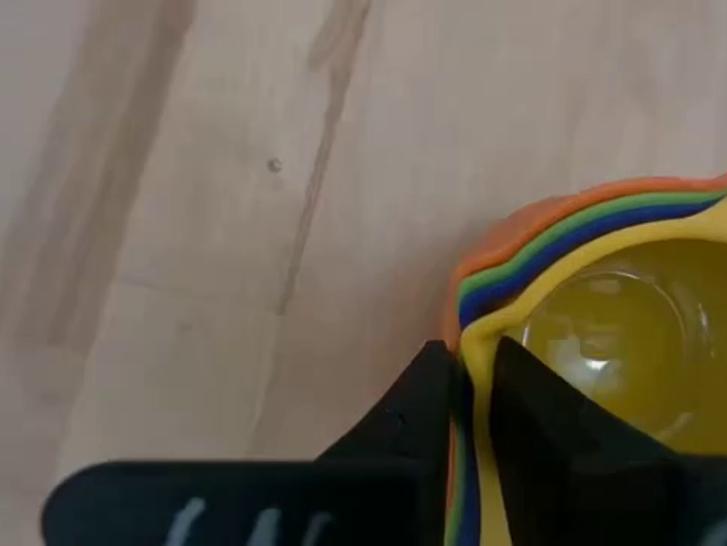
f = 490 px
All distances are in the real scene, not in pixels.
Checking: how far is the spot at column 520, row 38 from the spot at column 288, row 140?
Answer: 87mm.
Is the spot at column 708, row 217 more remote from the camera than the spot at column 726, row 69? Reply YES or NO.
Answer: NO.
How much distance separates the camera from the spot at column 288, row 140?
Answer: 147mm.
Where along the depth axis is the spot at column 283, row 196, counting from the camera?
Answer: 146mm.
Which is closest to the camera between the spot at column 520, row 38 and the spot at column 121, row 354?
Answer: The spot at column 121, row 354.
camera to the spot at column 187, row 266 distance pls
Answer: 141mm.
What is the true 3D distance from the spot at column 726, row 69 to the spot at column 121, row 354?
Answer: 234mm.
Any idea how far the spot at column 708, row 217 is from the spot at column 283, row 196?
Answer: 108mm.
